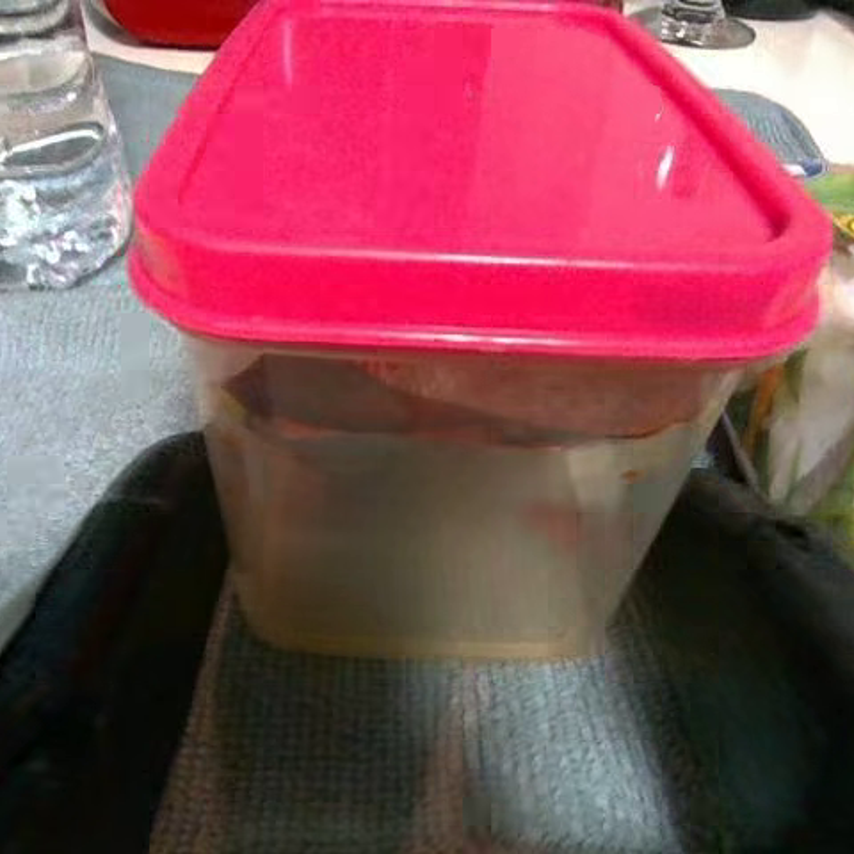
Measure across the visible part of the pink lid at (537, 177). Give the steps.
Real span ~ 6.0 cm
Endpoints: (150, 164), (801, 187)
Span in pixels = sqrt((801 - 150)**2 + (187 - 164)**2) = 651 px
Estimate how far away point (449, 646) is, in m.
0.089
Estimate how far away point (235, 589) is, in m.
0.094
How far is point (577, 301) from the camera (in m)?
0.056
